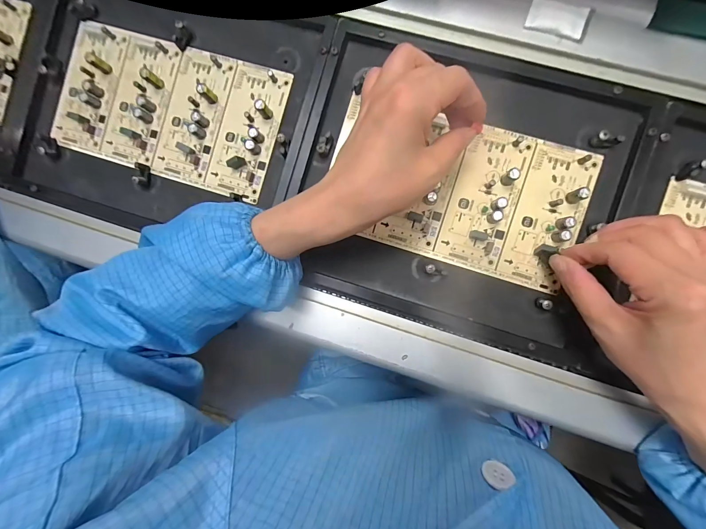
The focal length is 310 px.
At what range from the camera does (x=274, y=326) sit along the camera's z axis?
28.3 centimetres

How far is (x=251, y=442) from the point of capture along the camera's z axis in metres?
0.170

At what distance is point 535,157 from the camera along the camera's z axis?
0.884 ft

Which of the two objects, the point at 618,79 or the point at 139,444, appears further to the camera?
the point at 618,79

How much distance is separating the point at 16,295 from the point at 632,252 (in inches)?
20.85

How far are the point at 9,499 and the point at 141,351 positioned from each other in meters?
0.094

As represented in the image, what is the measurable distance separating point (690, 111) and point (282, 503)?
1.327 feet

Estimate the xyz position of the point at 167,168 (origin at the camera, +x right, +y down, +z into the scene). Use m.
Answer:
(-0.183, -0.094, 0.301)

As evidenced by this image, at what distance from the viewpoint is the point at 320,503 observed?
0.158m

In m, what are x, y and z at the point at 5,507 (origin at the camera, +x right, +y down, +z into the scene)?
(-0.151, 0.106, 0.133)

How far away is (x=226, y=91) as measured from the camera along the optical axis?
29.4 centimetres

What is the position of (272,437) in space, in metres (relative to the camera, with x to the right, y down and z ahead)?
(-0.047, 0.101, 0.177)

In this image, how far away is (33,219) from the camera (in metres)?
0.307

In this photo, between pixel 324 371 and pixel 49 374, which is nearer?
pixel 49 374

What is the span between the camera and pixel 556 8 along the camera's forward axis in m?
0.253

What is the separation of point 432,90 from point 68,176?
1.203 feet

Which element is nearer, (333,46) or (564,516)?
(564,516)

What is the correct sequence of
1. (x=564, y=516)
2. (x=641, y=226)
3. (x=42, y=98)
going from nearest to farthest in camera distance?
1. (x=564, y=516)
2. (x=641, y=226)
3. (x=42, y=98)

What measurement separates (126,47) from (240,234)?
0.268 m

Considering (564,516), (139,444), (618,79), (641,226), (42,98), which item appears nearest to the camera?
(139,444)

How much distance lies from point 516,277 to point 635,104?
0.171 metres

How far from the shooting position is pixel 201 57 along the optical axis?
0.296 metres

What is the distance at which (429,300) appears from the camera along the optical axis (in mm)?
282
